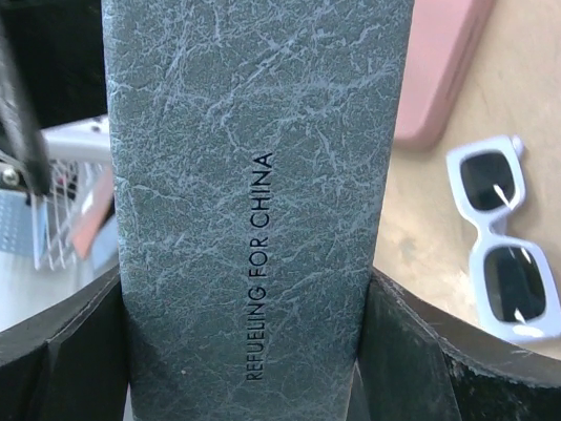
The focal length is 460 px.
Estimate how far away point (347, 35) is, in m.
0.098
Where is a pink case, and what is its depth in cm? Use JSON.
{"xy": [443, 53], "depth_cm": 37.5}
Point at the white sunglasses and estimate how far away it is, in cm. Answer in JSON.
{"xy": [485, 237], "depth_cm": 30.2}
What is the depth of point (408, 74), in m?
0.397
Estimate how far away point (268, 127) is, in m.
0.103
